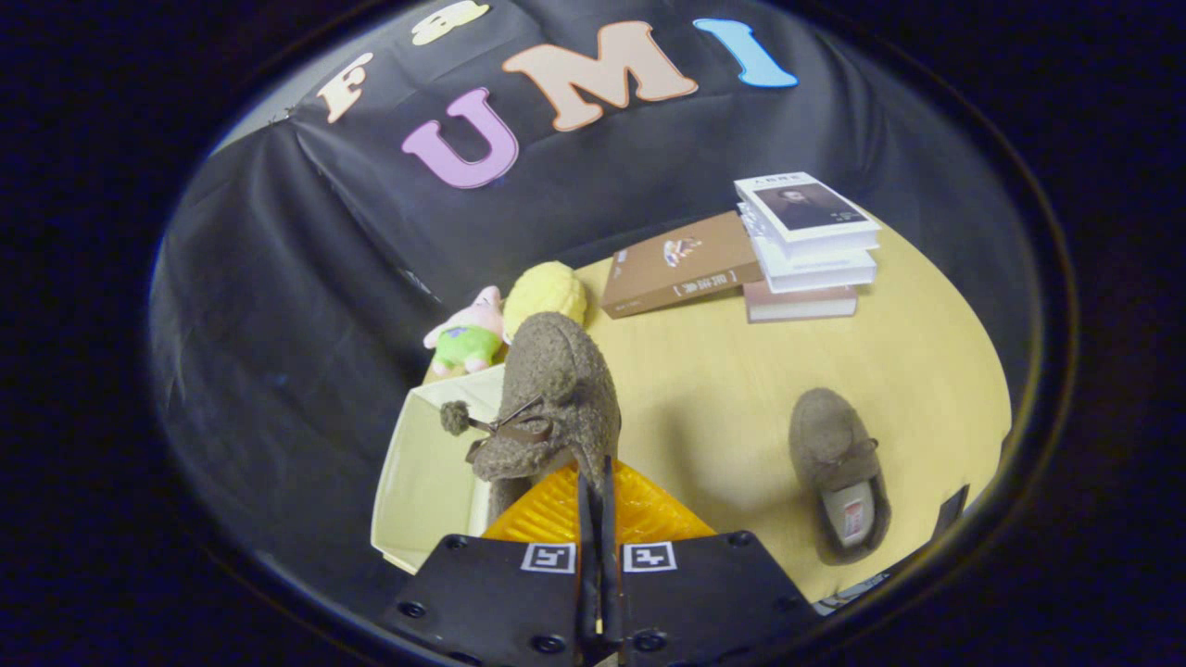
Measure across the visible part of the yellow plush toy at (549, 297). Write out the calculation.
Actual size ~ 15.1 cm
Opposite edges: (503, 309), (583, 289)
Apparent size = sqrt((583 - 503)**2 + (309 - 289)**2) = 82 px
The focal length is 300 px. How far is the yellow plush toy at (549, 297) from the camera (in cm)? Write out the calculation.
Distance from the camera = focal length * actual size / apparent size = 300 * 15.1 / 82 = 55.2 cm
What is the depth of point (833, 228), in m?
0.301
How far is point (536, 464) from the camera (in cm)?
12.4
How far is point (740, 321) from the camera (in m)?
0.411
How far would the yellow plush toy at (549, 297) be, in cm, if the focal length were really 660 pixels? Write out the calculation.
Distance from the camera = focal length * actual size / apparent size = 660 * 15.1 / 82 = 121.5 cm
